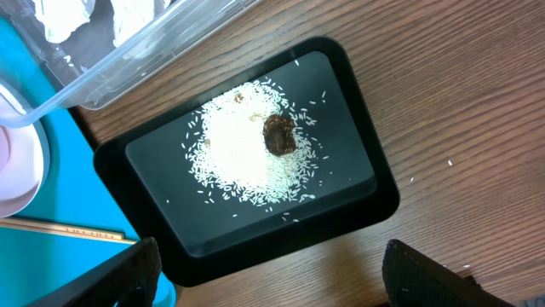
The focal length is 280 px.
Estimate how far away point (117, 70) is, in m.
0.247
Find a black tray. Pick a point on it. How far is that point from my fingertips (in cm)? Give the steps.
Where the fingertips would meet: at (269, 254), depth ≈ 9.5 cm
Black tray: at (213, 243), depth ≈ 34.6 cm
Ahead = object depth - fingertip depth = 34.6 - 9.5 = 25.1 cm
Right of the fingertips ≈ -7.1 cm
Down from the fingertips ≈ 7.9 cm
Straight-line distance = sqrt(ahead^2 + right^2 + down^2) = sqrt(25.1^2 + (-7.1)^2 + 7.9^2) = 27.3 cm
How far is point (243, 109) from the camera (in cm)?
29.1
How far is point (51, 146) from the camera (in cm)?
32.1
